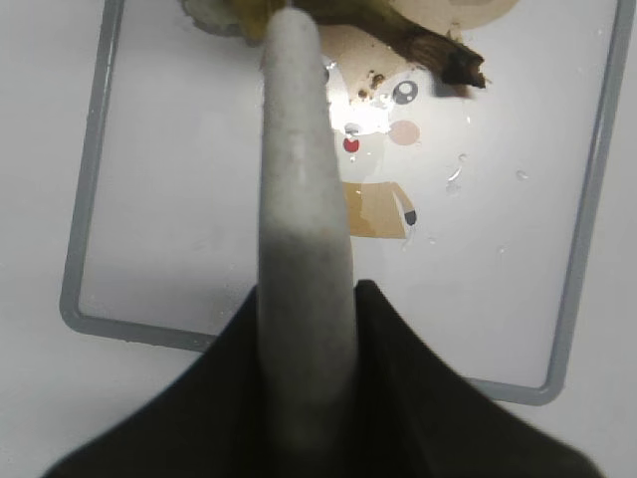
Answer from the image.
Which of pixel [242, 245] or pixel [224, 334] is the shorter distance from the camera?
Pixel [224, 334], by the look of it.
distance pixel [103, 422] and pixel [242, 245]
Around 0.108 meters, point to point.
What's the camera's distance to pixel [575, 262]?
0.217 meters.
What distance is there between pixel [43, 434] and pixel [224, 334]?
It's about 0.196 meters.
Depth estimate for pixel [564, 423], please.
I'd estimate 0.227 meters.
